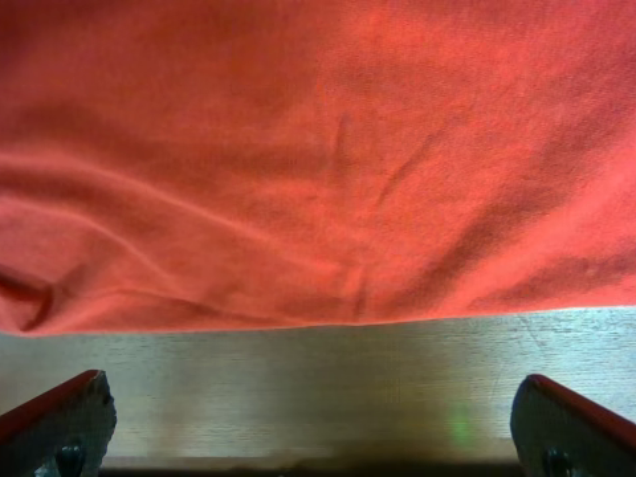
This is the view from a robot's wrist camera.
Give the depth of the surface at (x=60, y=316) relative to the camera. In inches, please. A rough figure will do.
9 in

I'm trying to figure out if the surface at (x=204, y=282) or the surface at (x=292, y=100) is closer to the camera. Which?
The surface at (x=292, y=100)

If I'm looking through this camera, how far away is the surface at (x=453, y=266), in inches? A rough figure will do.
8 in

